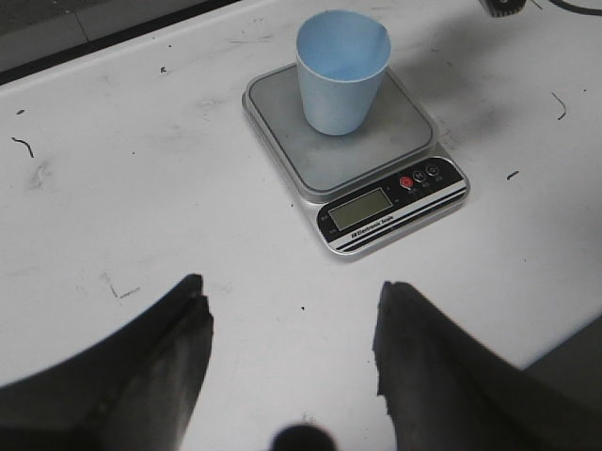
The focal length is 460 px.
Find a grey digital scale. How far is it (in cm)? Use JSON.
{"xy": [377, 182], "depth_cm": 41.1}
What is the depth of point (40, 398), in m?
0.066
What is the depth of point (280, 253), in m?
0.401
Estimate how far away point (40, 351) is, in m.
0.358
